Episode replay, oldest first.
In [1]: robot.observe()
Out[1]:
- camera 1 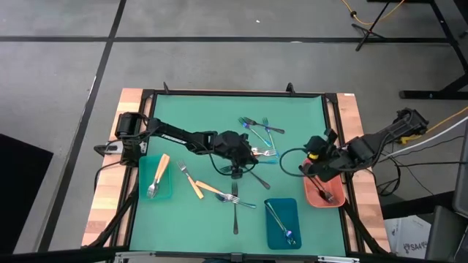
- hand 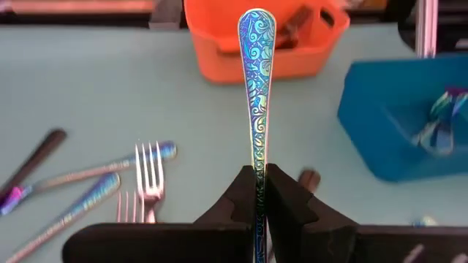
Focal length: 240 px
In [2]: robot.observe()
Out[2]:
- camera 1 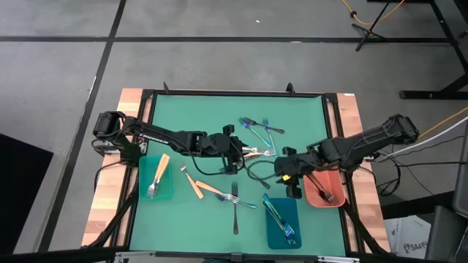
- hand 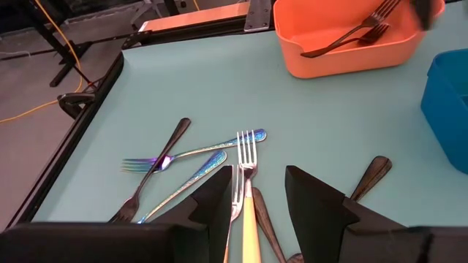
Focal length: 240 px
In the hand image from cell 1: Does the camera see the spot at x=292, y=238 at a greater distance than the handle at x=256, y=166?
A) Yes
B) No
B) No
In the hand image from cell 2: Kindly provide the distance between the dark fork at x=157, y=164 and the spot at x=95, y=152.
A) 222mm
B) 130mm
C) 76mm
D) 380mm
B) 130mm
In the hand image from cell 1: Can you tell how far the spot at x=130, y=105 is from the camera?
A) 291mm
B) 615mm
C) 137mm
A) 291mm
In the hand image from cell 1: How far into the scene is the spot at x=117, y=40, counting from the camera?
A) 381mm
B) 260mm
A) 381mm
